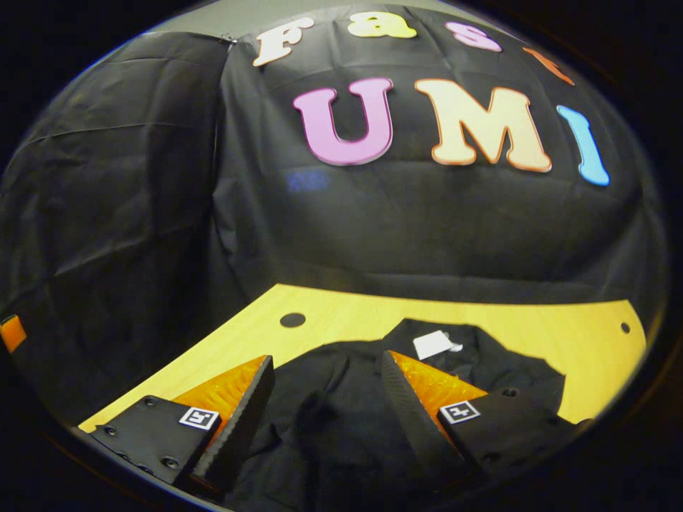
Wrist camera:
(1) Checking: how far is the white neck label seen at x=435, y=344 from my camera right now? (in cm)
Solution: I'd estimate 33.2 centimetres.
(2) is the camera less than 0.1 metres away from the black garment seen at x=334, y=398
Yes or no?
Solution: no
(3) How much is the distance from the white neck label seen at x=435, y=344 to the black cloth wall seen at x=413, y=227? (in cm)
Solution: Close to 38.9 centimetres.
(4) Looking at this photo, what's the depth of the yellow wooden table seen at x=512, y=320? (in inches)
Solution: 14.1 inches or so.
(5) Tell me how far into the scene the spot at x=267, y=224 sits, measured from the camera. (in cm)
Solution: About 80.3 centimetres from the camera.
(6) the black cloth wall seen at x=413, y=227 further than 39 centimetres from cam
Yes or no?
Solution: yes
